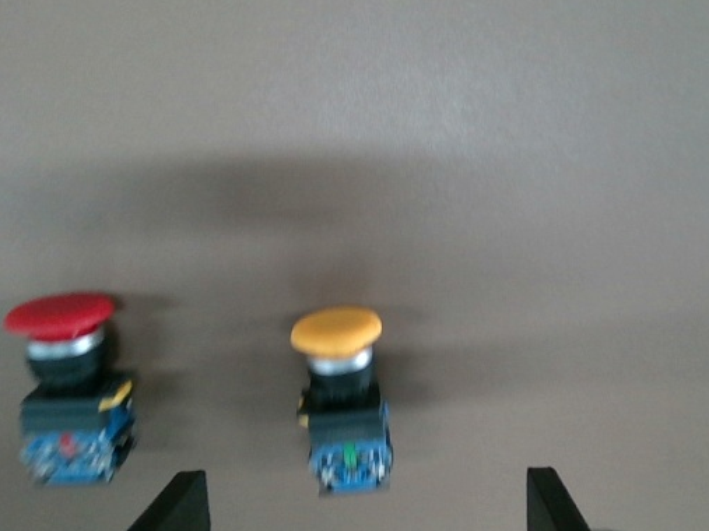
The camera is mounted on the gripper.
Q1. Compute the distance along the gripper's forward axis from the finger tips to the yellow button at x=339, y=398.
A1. Projected onto the approach axis, the distance from the fingertips to the yellow button at x=339, y=398 comes to 7.6 centimetres.

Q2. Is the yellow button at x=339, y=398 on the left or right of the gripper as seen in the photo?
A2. From the hand's current position, the yellow button at x=339, y=398 is to the left.

